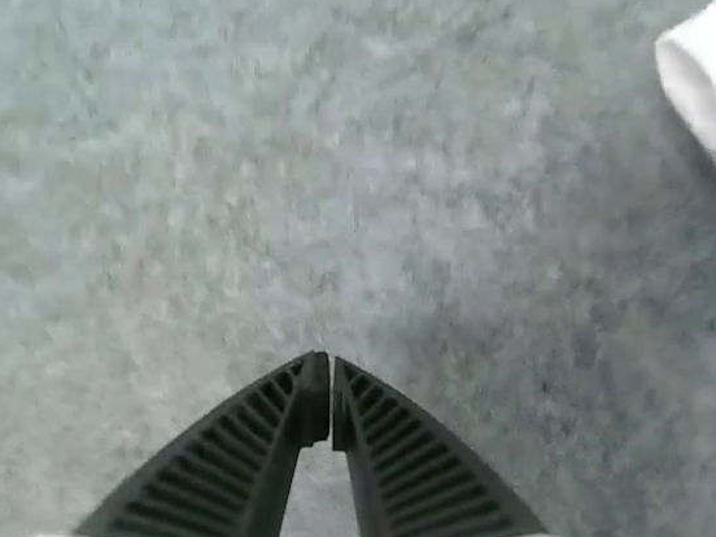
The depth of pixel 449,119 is 21.2 cm.
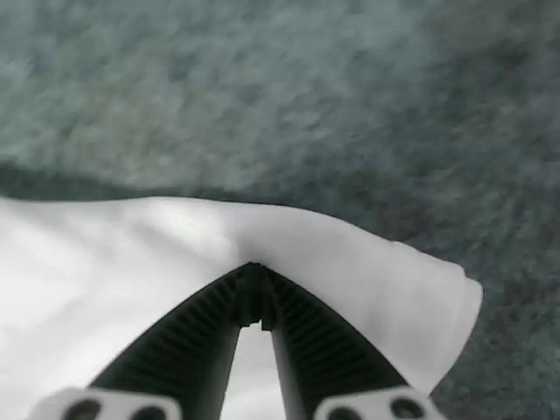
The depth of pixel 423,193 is 10.8 cm.
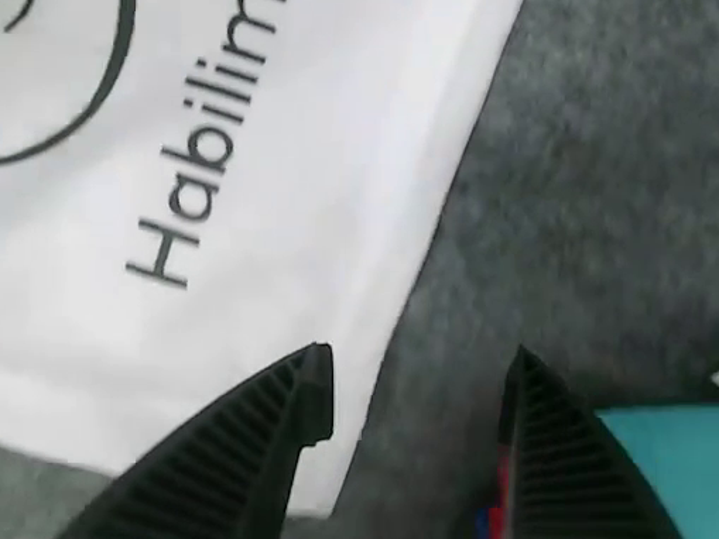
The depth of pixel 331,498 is 22.7 cm.
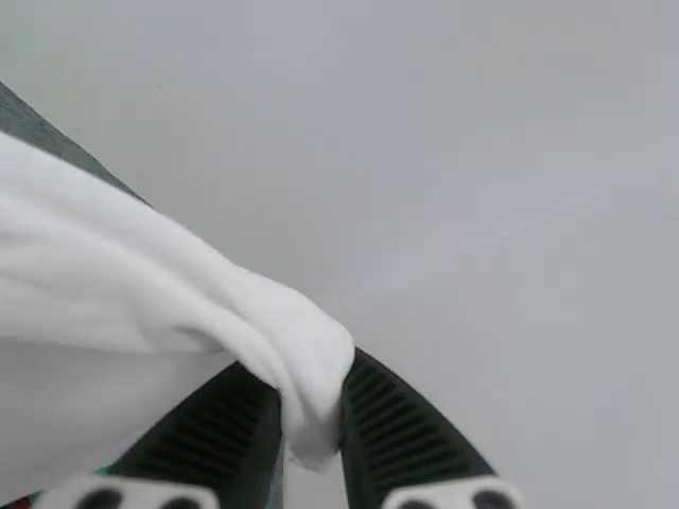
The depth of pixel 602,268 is 59.7 cm.
